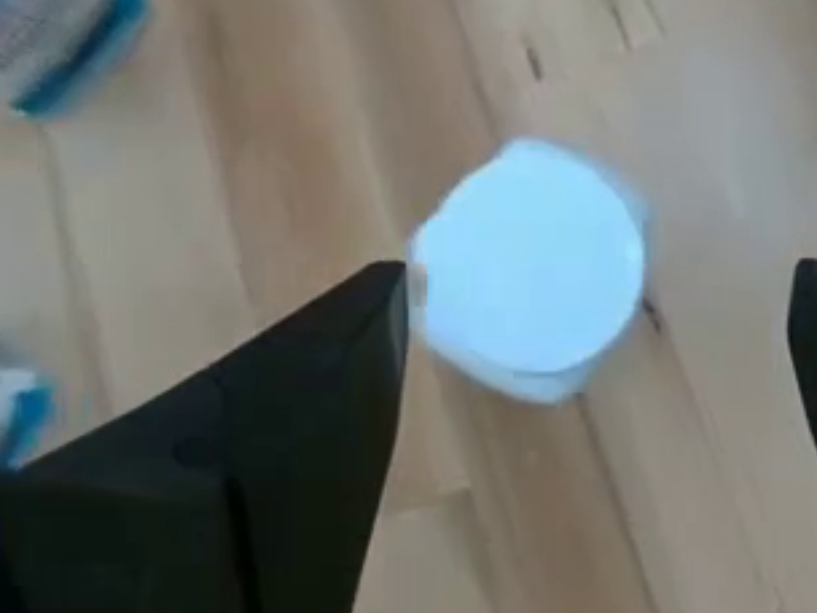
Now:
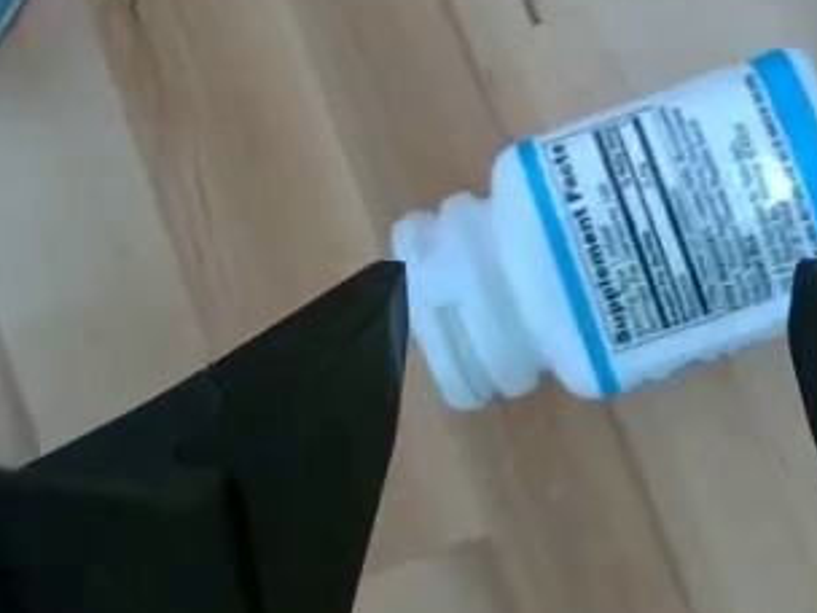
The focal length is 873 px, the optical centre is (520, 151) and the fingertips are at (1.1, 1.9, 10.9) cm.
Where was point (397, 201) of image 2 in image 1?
[416, 211]
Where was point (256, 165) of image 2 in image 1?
[306, 179]
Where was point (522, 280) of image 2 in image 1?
[510, 272]
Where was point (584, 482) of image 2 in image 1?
[553, 449]
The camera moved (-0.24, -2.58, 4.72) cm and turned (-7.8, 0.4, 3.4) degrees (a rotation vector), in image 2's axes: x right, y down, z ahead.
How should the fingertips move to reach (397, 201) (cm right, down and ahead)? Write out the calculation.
Match in image 1: (416, 211)
Lens distortion: small
With the camera's turn undone = (416, 211) rotated by (7.8, -0.4, -3.4) degrees = (410, 98)
Disparity in y = 98 − 201 = -103 px
Pixels from centre = 98 − 151 = -53 px
Depth = (focal length × move down − pixels from centre × move ahead) ÷ disparity = (873 × (-2.58) − (-53) × 4.72) ÷ (-103) = (-2252.34 − (-250.16)) ÷ (-103) = -2002.18 ÷ (-103) = 19.4 cm
Right of the camera = (x − centre x) × depth ÷ focal length = (397 − 520) × 19.4 ÷ 873 = -2.7 cm
Down from the camera = (y − centre y) × depth ÷ focal length = (201 − 151) × 19.4 ÷ 873 = 1.1 cm
From the fingertips = (right, down, depth) − fingertips = (-2.7, 1.1, 19.4) − (1.1, 1.9, 10.9) = (-3.8, -0.8, 8.5) cm
Would the fingertips close on that exact spot? no
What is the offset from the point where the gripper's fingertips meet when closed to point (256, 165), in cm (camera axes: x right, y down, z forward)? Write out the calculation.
Match in image 1: (306, 179)
Lens distortion: small
With the camera's turn undone = (306, 179) rotated by (7.8, -0.4, -3.4) degrees = (297, 73)
Disparity in y = 73 − 165 = -92 px
Pixels from centre = 73 − 151 = -78 px
Depth = (focal length × move down − pixels from centre × move ahead) ÷ disparity = (873 × (-2.58) − (-78) × 4.72) ÷ (-92) = (-2252.34 − (-368.16)) ÷ (-92) = -1884.18 ÷ (-92) = 20.5 cm
Right of the camera = (x − centre x) × depth ÷ focal length = (256 − 520) × 20.5 ÷ 873 = -6.2 cm
Down from the camera = (y − centre y) × depth ÷ focal length = (165 − 151) × 20.5 ÷ 873 = 0.3 cm
From the fingertips = (right, down, depth) − fingertips = (-6.2, 0.3, 20.5) − (1.1, 1.9, 10.9) = (-7.3, -1.6, 9.6) cm
Would the fingertips close on that exact spot? no
